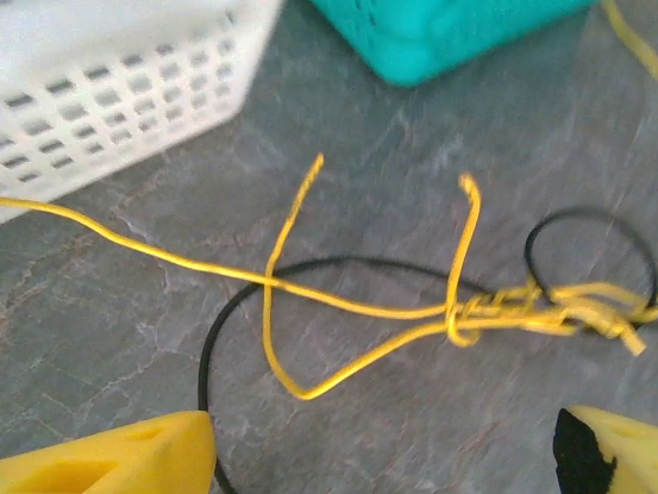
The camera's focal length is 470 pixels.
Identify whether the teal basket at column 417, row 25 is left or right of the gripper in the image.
Right, I think.
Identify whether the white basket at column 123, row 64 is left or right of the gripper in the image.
Left, I think.
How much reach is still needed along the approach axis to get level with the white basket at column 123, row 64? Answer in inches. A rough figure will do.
3 in along the approach axis.
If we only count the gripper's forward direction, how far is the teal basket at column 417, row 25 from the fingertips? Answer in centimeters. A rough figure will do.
Approx. 15 cm.
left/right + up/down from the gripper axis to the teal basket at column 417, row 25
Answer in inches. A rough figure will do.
Move the gripper 1 in right and 3 in up.
